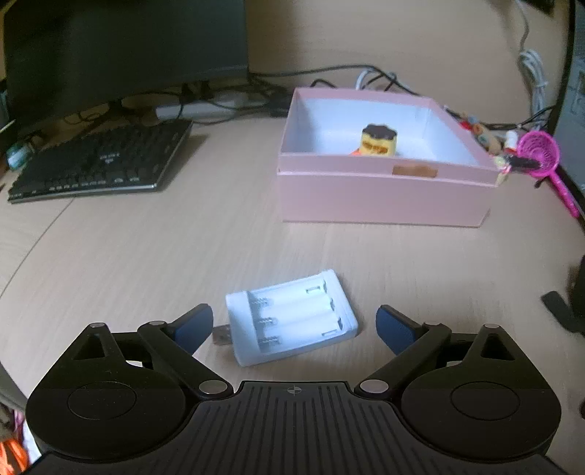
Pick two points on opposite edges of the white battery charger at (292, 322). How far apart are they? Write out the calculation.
Physical size ≈ 4.5 cm
Endpoints: (283, 283), (300, 353)
Apparent size = √((300 - 283)² + (353 - 283)²) = 72 px
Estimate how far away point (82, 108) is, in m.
0.372
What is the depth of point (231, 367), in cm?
15.8
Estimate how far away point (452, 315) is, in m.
0.172
